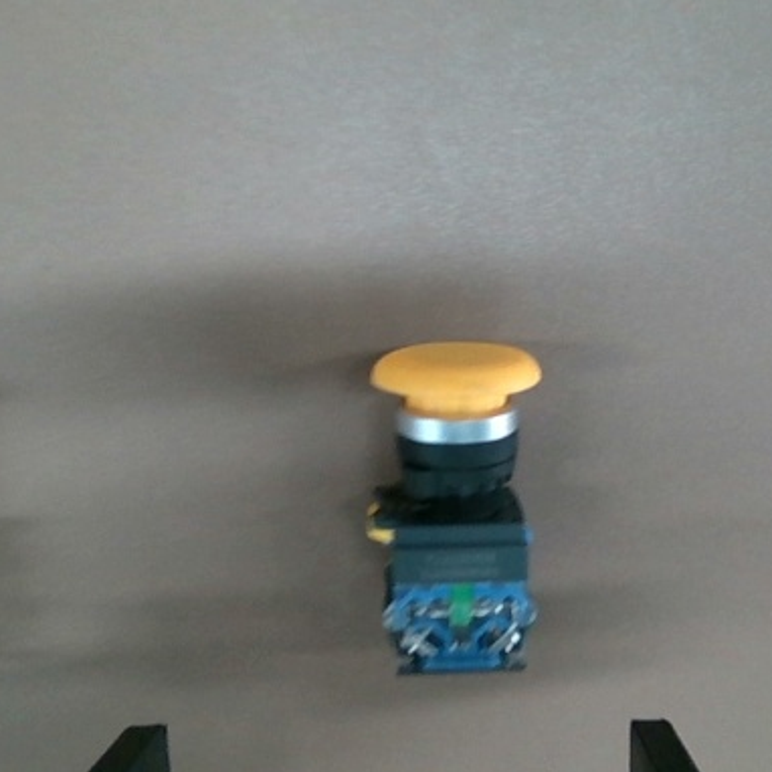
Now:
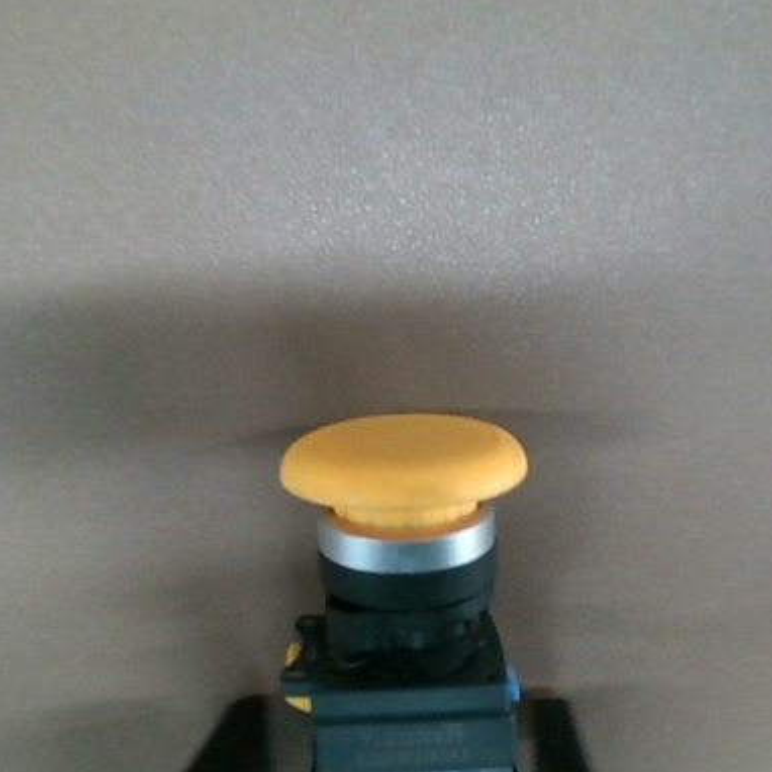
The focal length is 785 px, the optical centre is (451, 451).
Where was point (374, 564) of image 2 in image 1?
[437, 437]
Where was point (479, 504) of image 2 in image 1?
[508, 397]
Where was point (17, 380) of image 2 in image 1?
[177, 318]
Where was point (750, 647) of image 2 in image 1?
[701, 519]
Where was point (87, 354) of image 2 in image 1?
[228, 299]
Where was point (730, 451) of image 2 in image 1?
[686, 373]
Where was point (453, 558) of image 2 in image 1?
[490, 435]
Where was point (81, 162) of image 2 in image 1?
[227, 161]
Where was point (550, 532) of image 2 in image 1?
[555, 431]
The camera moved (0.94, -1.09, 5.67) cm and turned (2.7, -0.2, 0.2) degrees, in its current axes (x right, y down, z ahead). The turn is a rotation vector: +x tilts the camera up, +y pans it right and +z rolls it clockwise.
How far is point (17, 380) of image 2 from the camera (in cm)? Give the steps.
Same point in image 1: (177, 318)
Lens distortion: small
Corrected for the turn = (177, 318) rotated by (-2.7, 0.2, -0.2) degrees = (182, 357)
Disparity in x = 182 - 17 = 165 px
Pixels from centre = 182 - 451 = -269 px
Depth = (focal length * move right - pixels from centre * move ahead) / disparity = (785 * 0.94 - (-269) * 5.67) / 165 = (737.9 - (-1525.23)) / 165 = 2263.13 / 165 = 13.7 cm
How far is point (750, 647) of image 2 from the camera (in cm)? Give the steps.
Same point in image 1: (701, 519)
Lens distortion: small
Corrected for the turn = (701, 519) rotated by (-2.7, 0.2, -0.2) degrees = (706, 556)
Disparity in y = 556 - 647 = -91 px
Pixels from centre = 556 - 451 = 105 px
Depth = (focal length * move down - pixels from centre * move ahead) / disparity = (785 * (-1.09) - 105 * 5.67) / (-91) = (-855.65 - 595.35) / (-91) = -1451 / (-91) = 15.9 cm
